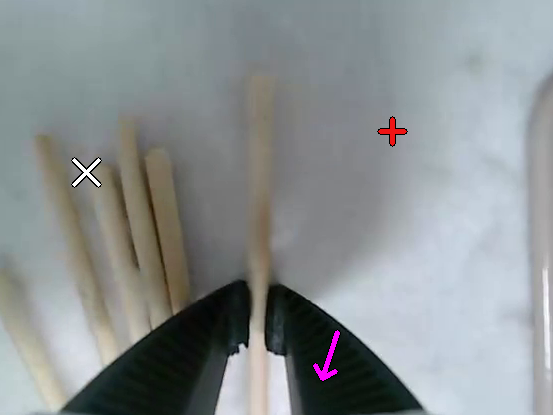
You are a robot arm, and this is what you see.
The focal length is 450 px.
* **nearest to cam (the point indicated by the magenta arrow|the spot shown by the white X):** The point indicated by the magenta arrow
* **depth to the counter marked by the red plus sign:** 12.0 cm
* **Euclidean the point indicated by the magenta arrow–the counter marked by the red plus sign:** 6.5 cm
